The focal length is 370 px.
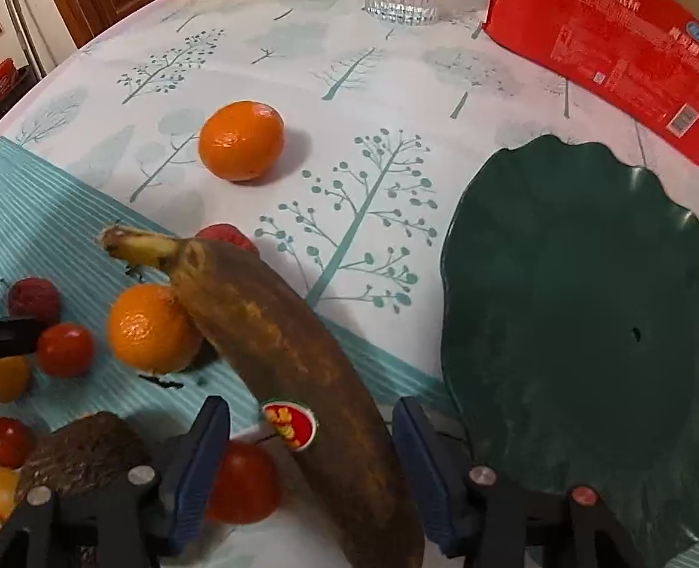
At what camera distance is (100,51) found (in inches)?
11.38

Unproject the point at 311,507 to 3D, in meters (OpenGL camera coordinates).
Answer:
(-0.013, -0.087, -0.124)

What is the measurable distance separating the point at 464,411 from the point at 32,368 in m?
0.211

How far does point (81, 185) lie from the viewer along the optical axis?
192 mm

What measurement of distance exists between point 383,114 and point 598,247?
153 millimetres

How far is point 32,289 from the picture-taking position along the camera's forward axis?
0.437ft

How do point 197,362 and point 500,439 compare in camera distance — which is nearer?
point 500,439

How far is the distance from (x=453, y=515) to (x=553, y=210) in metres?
0.168

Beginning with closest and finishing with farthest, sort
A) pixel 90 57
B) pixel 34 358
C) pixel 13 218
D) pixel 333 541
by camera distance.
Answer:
1. pixel 333 541
2. pixel 34 358
3. pixel 13 218
4. pixel 90 57

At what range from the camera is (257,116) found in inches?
6.54

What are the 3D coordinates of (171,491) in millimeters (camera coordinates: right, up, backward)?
(-37, -44, -62)

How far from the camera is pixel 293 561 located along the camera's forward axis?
11.2cm

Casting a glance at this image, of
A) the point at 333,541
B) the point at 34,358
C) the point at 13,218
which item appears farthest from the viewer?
the point at 13,218

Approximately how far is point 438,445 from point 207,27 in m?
0.401

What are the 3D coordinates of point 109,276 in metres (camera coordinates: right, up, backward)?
(-0.126, 0.006, -0.163)

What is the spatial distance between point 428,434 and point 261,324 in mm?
58

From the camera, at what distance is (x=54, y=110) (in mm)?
240

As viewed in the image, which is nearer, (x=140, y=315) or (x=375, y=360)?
(x=140, y=315)

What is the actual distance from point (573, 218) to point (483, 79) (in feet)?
0.481

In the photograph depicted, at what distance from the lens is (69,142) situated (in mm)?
214

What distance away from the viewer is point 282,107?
22.0 centimetres

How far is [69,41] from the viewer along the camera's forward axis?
761 millimetres
